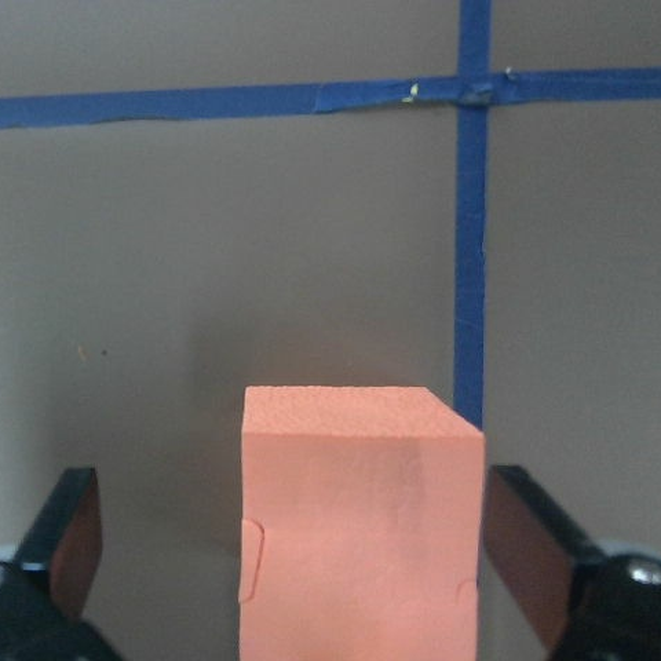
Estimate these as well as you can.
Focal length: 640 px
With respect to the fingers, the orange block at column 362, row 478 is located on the right.
